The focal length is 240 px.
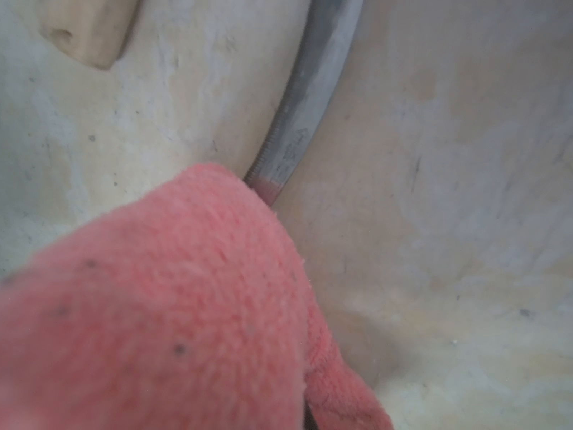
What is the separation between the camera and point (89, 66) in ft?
0.307

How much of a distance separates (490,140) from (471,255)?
0.038 metres

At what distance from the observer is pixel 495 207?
90 mm

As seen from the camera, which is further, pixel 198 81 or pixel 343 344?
pixel 343 344

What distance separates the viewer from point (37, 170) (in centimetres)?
11.1

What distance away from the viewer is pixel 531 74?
0.079m

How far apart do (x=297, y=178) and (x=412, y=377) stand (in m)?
0.101

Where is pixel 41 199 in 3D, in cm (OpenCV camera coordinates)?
(-13.1, -0.8, 11.6)

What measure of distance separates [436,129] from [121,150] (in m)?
0.124

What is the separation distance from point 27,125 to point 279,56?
0.124 metres

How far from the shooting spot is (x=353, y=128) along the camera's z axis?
0.292 ft

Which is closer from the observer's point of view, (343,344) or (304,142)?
(304,142)

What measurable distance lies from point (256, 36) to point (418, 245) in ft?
0.300

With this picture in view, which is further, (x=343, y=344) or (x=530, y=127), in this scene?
(x=343, y=344)

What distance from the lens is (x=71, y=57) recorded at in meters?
0.088

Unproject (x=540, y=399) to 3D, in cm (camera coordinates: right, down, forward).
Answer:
(10.5, 7.1, 10.8)

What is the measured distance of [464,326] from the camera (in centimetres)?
10.4

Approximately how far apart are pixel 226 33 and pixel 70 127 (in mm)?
82

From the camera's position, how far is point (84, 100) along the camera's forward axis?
0.098 metres

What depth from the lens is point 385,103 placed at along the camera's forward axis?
0.086m

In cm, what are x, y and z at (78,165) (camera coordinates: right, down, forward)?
(-10.1, -2.2, 10.7)
